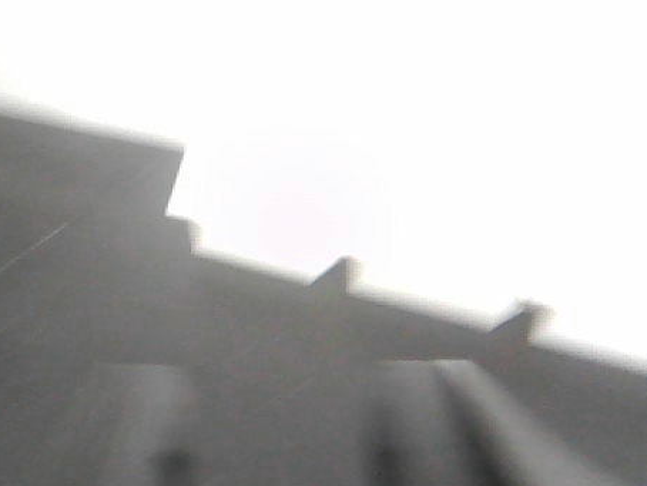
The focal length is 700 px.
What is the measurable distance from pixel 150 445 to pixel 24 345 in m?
0.490

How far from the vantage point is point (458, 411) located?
105mm

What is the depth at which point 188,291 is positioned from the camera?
2.000ft

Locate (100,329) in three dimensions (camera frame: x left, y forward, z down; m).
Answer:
(0.180, 0.559, 0.070)

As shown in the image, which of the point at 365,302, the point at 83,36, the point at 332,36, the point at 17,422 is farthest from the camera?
the point at 83,36

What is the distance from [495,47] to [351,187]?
0.702 ft

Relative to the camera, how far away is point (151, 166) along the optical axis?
824 mm

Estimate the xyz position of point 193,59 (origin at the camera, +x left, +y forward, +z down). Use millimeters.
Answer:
(153, 812, -216)

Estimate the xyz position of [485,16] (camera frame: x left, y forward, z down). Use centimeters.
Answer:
(-15.0, 66.5, -21.2)

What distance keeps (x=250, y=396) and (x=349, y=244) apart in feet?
0.494

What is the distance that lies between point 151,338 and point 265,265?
0.425 feet

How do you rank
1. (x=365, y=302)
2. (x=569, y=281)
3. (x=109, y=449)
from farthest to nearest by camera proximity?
(x=365, y=302), (x=569, y=281), (x=109, y=449)

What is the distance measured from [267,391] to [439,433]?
41.9 cm

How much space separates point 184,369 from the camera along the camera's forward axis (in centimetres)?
52.2

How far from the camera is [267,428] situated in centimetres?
47.7

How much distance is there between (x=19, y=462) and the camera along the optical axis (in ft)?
1.449

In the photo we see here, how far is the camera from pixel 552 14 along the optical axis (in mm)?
642

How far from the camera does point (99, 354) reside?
53.4 centimetres

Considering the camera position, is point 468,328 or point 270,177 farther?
point 270,177

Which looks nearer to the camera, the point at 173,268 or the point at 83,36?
the point at 173,268

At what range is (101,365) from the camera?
52.2 centimetres

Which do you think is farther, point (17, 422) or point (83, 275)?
point (83, 275)

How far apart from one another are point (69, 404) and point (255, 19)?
18.05 inches
